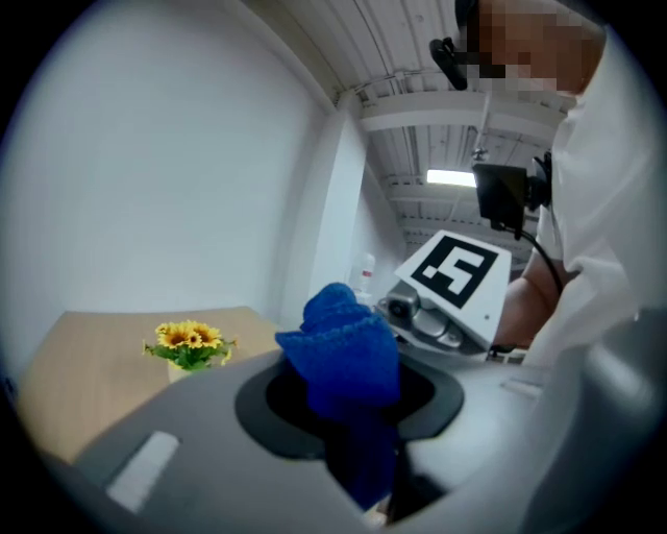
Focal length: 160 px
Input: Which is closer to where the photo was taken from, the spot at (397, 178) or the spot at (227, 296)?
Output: spot at (227, 296)
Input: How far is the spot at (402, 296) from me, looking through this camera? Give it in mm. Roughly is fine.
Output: 119
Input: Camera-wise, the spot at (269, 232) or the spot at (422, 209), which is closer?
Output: spot at (269, 232)
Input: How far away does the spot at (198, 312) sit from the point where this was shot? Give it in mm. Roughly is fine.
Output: 645
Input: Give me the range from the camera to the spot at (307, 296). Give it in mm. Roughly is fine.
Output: 1064
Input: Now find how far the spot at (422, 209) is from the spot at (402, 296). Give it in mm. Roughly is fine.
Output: 4118
